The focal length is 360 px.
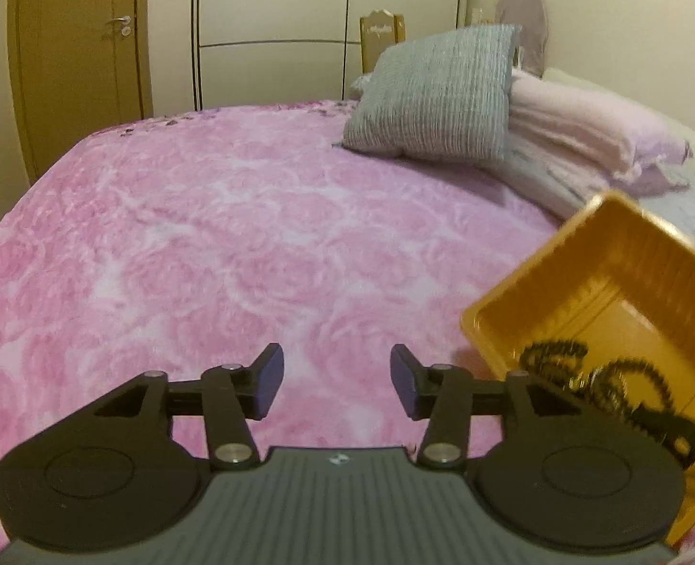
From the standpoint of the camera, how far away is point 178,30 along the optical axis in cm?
139.8

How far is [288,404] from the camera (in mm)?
257

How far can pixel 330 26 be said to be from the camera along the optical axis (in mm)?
1705

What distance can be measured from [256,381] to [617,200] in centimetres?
34.2

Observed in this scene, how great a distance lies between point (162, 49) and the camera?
1.43 m

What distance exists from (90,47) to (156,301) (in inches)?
76.04

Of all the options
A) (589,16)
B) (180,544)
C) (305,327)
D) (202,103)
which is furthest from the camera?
(202,103)

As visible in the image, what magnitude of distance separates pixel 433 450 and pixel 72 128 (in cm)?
225.3

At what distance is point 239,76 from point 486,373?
2.03 meters

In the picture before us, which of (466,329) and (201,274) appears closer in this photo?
(466,329)

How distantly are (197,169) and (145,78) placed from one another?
1457 mm

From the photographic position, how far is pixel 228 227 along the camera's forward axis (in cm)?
46.6

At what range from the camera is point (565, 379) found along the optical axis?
0.828 feet

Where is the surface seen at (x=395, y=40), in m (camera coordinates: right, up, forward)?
(0.219, 1.065, 1.304)

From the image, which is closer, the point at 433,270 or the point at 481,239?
the point at 433,270

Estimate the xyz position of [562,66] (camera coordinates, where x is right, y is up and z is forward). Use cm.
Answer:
(118.2, 115.2, 140.3)

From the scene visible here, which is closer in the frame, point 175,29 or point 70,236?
point 70,236

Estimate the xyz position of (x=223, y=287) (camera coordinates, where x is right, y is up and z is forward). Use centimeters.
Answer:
(-13.4, -0.6, 36.7)

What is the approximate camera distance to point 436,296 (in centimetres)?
38.1

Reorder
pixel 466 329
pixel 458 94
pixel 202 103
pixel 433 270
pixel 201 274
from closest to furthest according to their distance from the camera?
pixel 466 329, pixel 201 274, pixel 433 270, pixel 458 94, pixel 202 103

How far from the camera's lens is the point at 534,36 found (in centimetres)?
146.5

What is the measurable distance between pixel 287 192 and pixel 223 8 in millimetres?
1686

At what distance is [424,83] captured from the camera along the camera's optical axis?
61.9 cm
